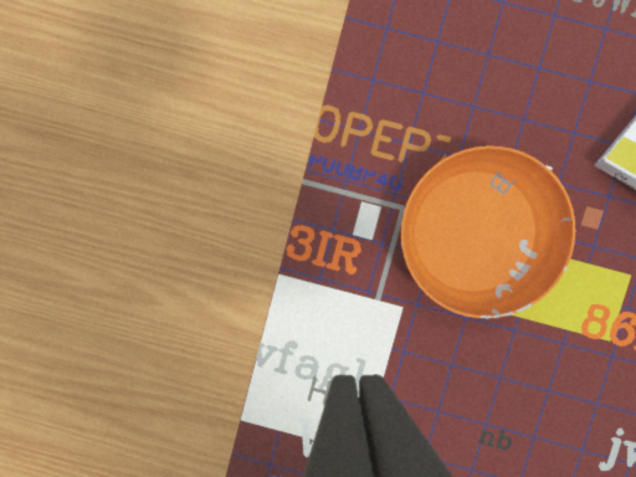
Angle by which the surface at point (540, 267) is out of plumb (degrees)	36
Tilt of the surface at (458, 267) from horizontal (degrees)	0
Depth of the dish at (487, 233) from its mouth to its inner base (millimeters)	13
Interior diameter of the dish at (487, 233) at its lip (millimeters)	68
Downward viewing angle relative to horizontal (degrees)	87
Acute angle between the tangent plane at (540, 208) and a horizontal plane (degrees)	48
